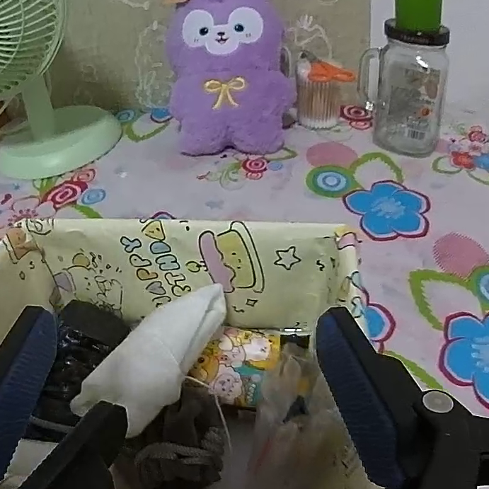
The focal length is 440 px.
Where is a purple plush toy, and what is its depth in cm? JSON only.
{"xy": [233, 93], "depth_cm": 44.8}
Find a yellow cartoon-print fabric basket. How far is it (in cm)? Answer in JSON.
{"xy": [280, 276], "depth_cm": 23.0}
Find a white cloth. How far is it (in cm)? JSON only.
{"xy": [143, 375], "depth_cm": 16.9}
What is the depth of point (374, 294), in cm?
29.1
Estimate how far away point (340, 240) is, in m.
0.209
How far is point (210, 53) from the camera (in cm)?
45.0
